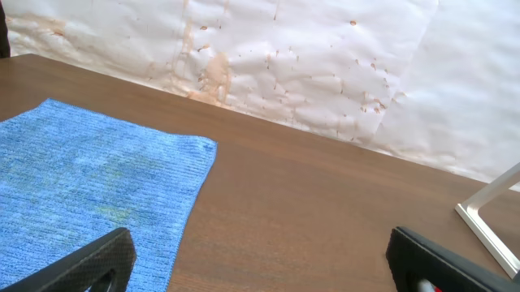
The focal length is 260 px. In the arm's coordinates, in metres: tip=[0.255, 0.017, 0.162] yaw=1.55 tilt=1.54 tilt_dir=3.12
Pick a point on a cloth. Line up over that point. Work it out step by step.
Cloth: at (81, 186)
Spot straight below the gripper: below the picture
Gap right in the picture ≈ -0.176 m
Gap up in the picture ≈ 0.165 m
Picture right, in the arm's axes = (cos(yaw), sin(yaw)) = (cos(1.55), sin(1.55)) = (0.021, 1.000)
Picture up, in the arm's axes = (-sin(yaw), cos(yaw)) = (-1.000, 0.021)
Move = gap right × picture right + gap up × picture up = -0.176 × (0.021, 1.000) + 0.165 × (-1.000, 0.021) = (-0.169, -0.173) m
New position = tip + move = (0.255, 0.017) + (-0.169, -0.173) = (0.086, -0.156) m
Distance to move = √((-0.169)² + (-0.173)²) = 0.242 m
Lined up already (within 0.02 m)? 0.242 ≥ 0.02, so no
